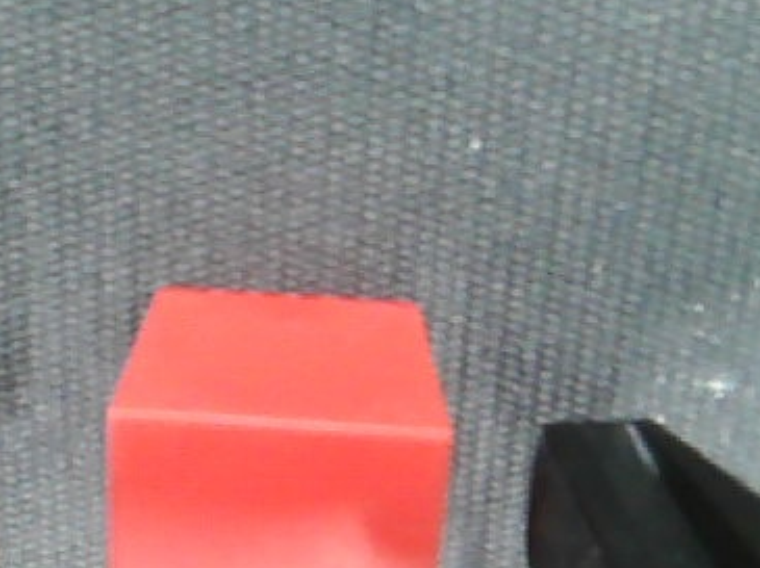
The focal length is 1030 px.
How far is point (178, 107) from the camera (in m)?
0.122
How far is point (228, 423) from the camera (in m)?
0.099
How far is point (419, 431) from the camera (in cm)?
9.8
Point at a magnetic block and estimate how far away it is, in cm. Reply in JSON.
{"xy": [282, 425], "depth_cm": 9.8}
